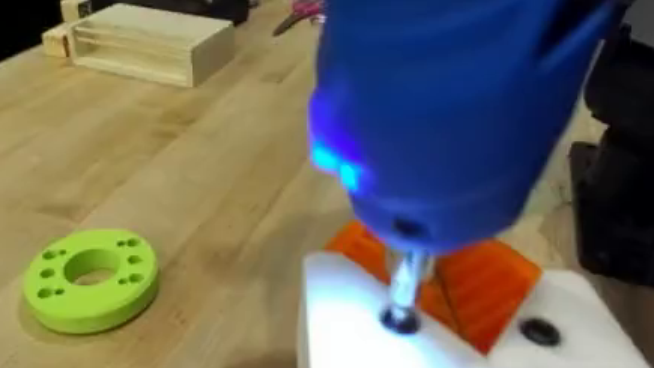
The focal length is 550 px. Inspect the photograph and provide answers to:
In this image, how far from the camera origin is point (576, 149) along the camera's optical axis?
572 millimetres

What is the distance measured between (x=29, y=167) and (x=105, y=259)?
0.18 m

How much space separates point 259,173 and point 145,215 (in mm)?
115

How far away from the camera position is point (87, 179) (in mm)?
484

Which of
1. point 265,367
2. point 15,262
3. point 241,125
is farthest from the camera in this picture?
point 241,125

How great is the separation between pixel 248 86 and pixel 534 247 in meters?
0.38

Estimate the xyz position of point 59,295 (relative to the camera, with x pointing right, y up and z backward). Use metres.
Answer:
(-0.173, -0.072, -0.341)

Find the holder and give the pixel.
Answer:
(448, 350)

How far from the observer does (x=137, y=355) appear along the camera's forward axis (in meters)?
0.33

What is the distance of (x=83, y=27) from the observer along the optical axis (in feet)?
2.26

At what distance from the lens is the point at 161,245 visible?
418 mm

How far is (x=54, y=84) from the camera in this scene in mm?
644

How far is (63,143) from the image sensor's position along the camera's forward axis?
1.748 ft

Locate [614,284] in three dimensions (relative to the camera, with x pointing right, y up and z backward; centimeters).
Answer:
(20.9, -7.4, -42.3)

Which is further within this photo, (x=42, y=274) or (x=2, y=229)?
(x=2, y=229)

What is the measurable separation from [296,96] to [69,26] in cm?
31.8

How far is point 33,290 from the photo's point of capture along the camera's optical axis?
0.34 metres

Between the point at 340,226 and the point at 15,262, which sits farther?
the point at 340,226
